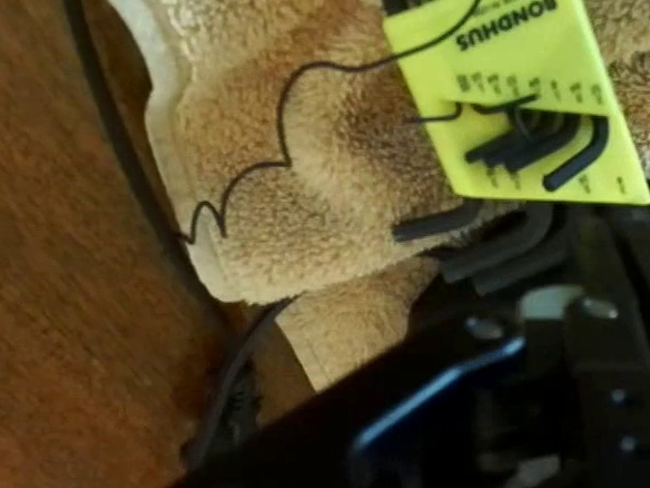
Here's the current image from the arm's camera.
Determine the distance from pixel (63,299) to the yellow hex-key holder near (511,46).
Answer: 5.8 inches.
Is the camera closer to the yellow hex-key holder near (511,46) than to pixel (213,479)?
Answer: No.
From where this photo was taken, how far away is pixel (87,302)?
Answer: 9.9 inches.
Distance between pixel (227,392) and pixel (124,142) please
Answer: 3.3 inches.
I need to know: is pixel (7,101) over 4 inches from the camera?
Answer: Yes.
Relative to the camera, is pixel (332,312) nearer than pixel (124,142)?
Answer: No.
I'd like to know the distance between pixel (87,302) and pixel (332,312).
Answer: 2.8 inches.
